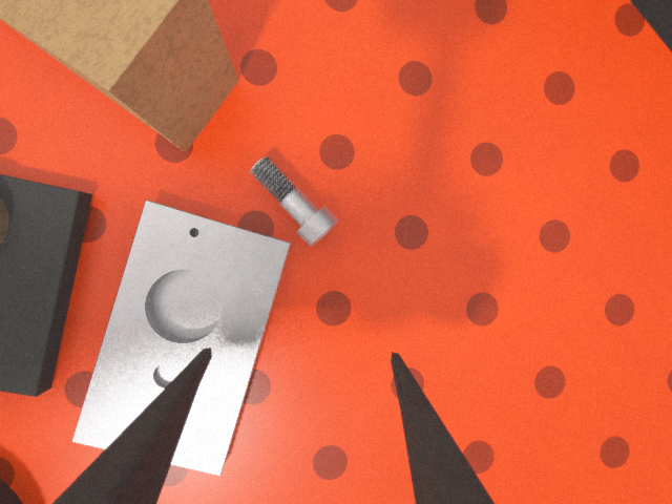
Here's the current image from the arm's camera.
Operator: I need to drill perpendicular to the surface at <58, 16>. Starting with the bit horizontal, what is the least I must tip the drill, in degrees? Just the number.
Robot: 60
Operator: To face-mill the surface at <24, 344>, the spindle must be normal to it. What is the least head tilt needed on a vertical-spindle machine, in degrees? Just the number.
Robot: 0
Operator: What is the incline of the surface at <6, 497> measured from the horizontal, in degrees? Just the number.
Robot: 90
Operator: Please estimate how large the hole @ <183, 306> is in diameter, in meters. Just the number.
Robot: 0.03
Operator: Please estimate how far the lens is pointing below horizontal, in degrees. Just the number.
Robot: 84
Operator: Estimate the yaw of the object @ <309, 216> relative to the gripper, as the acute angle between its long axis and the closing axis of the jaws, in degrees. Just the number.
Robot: 45
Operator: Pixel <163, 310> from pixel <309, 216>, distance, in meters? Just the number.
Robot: 0.08
